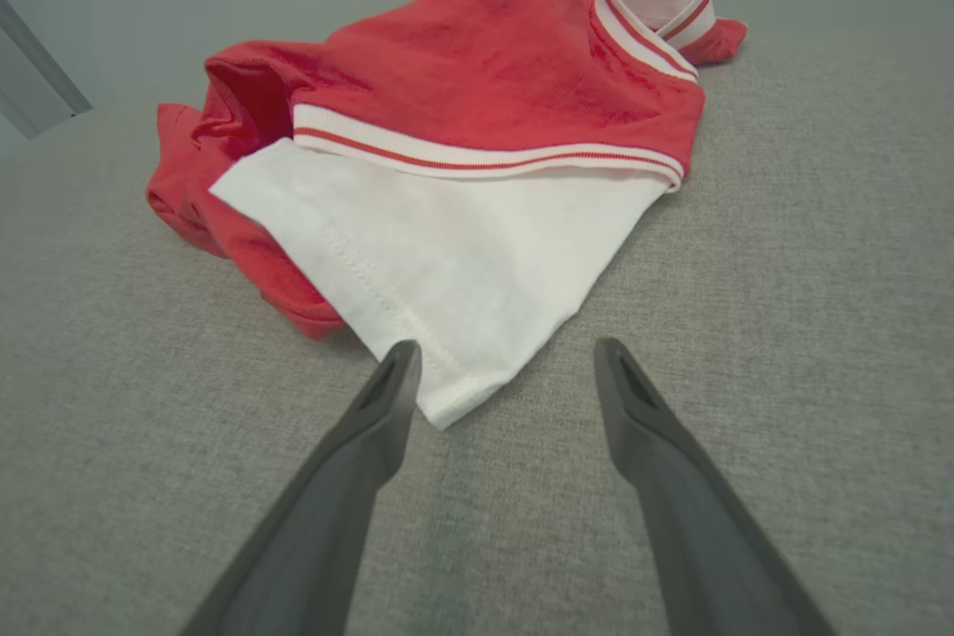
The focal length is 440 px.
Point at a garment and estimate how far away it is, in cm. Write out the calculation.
Pixel: (480, 166)
Edge pixels: (307, 44), (599, 272)
Apparent span = √((599 - 307)² + (272 - 44)²) = 370 px
Actual span ≈ 14.5 cm
Depth = focal length · actual span / apparent span = 440 · 14.5 / 370 = 17.2 cm
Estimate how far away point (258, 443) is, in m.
0.139
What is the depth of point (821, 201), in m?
0.157
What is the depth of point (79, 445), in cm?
15.9
